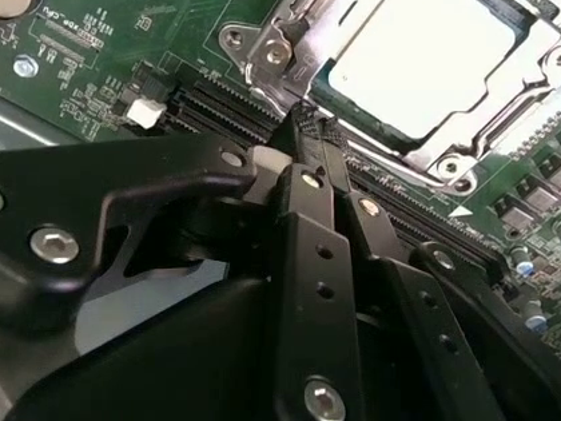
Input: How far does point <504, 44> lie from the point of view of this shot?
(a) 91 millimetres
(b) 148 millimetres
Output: b
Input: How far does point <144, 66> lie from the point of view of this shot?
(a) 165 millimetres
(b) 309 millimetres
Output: a
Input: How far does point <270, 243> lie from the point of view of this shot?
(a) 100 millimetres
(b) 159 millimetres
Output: a
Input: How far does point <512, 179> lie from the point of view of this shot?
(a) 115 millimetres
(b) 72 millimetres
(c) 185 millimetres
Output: c
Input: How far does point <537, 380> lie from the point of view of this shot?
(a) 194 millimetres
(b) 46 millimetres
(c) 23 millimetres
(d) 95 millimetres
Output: d
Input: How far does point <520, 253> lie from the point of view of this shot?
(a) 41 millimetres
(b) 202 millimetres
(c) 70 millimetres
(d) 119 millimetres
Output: b
